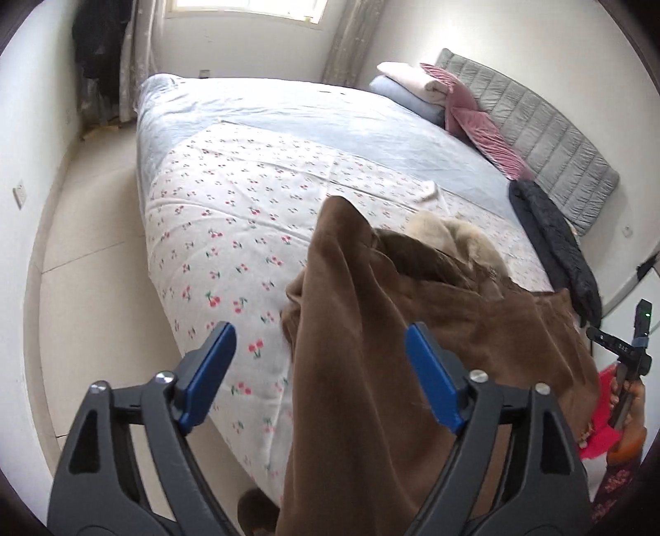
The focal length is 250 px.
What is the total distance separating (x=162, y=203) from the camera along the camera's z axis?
11.57 inches

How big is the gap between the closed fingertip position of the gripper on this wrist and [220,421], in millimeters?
144

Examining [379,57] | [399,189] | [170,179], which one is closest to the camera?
[170,179]

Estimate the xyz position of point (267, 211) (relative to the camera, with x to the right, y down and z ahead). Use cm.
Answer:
(-7.4, -6.9, 32.6)

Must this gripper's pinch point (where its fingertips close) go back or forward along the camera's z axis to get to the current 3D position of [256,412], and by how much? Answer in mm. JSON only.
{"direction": "forward", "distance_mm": 40}

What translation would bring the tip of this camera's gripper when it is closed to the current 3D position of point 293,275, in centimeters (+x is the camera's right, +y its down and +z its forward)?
(-3.1, -2.2, 14.1)

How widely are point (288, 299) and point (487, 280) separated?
0.269m

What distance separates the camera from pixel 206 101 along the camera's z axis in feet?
1.892

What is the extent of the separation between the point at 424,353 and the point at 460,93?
1750 mm

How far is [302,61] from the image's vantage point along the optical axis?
1.780 metres

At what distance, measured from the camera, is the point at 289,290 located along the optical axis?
0.242 m

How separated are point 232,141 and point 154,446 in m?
0.512

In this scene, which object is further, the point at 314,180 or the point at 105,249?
the point at 105,249

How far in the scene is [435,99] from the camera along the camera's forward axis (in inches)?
47.18

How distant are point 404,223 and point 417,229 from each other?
2.30 inches

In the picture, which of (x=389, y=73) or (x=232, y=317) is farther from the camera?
(x=389, y=73)

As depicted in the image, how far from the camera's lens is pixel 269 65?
5.552 ft

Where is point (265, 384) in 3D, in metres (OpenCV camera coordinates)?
(-0.046, 0.097, 0.185)

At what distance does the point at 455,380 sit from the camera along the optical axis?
0.231 feet

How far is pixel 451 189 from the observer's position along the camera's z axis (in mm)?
612

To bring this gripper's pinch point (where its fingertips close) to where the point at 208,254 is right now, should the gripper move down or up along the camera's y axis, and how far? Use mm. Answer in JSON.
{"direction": "up", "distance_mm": 45}

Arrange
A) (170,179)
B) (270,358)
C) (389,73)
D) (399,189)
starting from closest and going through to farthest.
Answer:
1. (270,358)
2. (170,179)
3. (399,189)
4. (389,73)

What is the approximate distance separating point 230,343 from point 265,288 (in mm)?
144

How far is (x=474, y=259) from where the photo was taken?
12.87 inches

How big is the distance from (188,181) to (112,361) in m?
0.563

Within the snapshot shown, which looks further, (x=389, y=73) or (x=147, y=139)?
(x=389, y=73)

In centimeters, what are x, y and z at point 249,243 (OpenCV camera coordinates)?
(-8.1, -2.2, 27.6)
